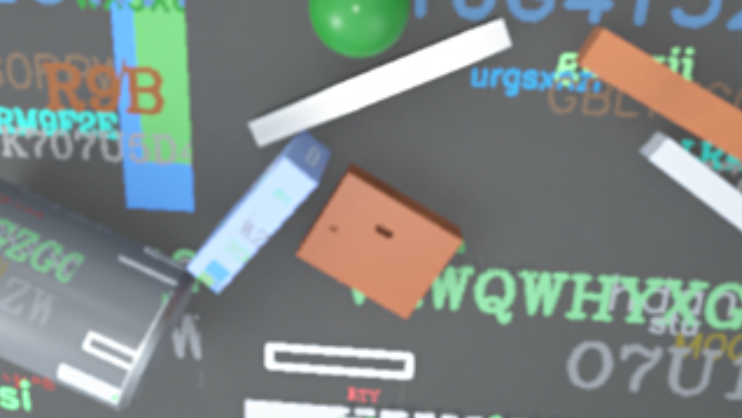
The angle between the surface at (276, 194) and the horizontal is 1 deg.
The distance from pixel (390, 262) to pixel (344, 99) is 83 mm.
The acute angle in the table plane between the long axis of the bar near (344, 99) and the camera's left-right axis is 22 deg.
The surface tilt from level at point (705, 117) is 1 deg.
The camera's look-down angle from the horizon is 70 deg.
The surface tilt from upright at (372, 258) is 90 deg.
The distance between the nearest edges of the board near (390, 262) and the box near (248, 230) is 11 mm.
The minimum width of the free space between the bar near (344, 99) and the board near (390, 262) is 27 mm.
